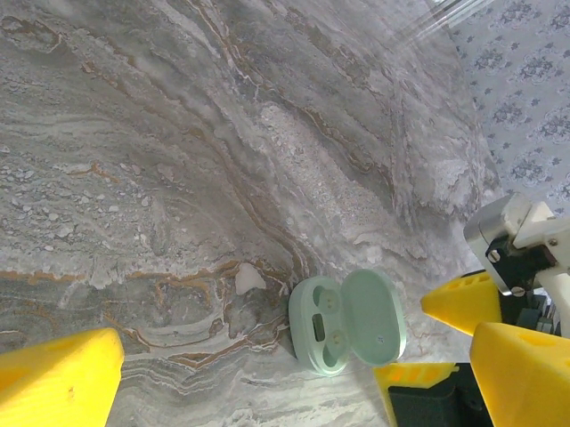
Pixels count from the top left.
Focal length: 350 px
In a top-bottom mirrored copy of this photo, which side shows the lid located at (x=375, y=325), left or right?
right
Which way, left or right, would I slide the gripper in a photo edit to move it away from the lid?
left
